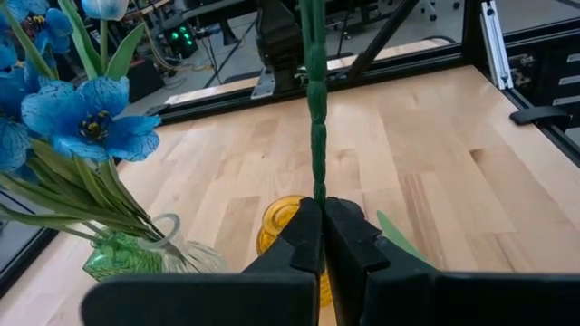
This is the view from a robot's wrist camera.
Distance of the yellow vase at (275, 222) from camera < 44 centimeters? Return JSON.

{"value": true}

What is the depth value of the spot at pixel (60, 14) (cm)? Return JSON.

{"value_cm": 15.1}

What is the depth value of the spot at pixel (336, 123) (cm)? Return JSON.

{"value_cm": 51.0}

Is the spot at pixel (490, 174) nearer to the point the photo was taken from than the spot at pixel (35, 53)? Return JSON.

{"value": false}

